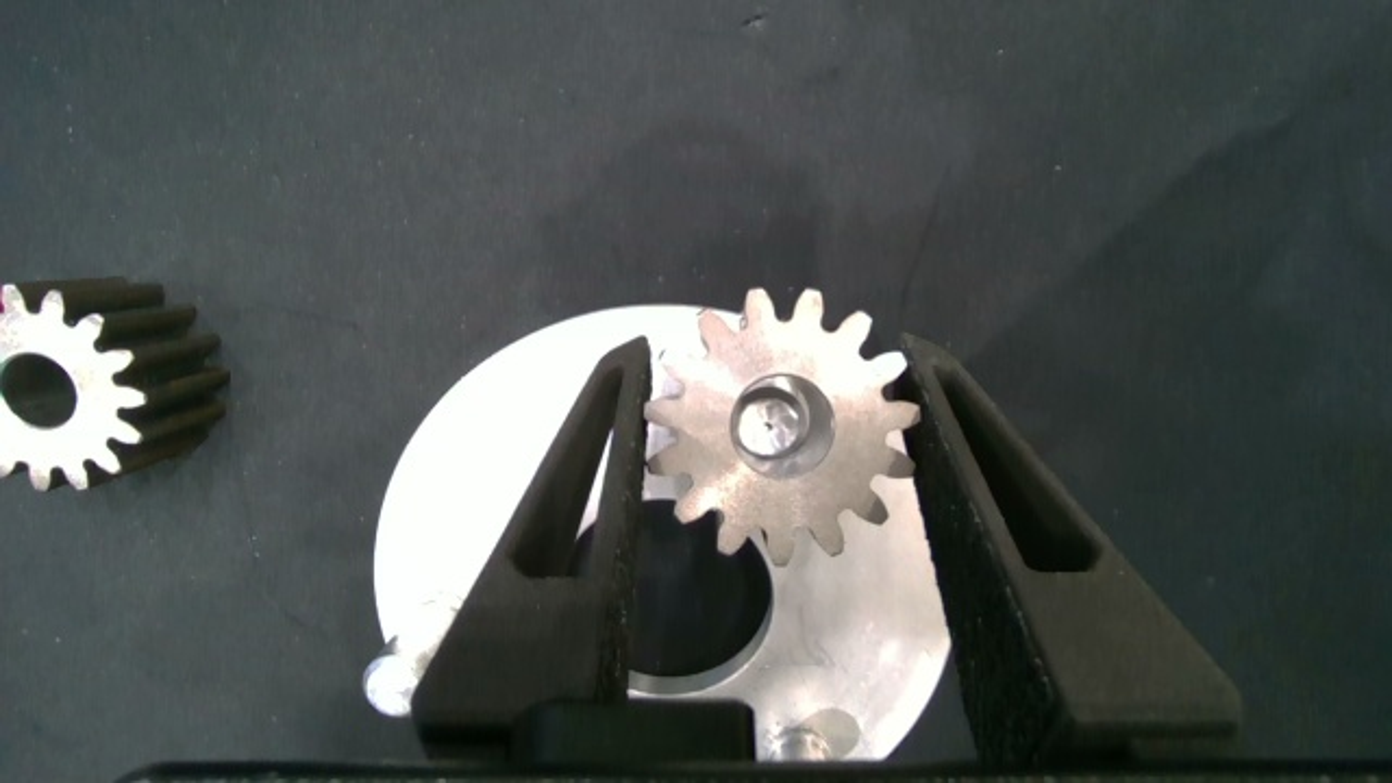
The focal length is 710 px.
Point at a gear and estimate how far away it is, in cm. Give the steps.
Pixel: (779, 416)
Endpoints: (724, 552), (828, 334)
Size in pixels = sqrt((828 - 724)^2 + (552 - 334)^2) = 242 px
Physical size ≈ 3.6 cm
Distance = focal length * physical size / size in pixels = 710 * 3.6 / 242 = 10.6 cm
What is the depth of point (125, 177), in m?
0.157
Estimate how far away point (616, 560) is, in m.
0.080
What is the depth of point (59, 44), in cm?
15.2
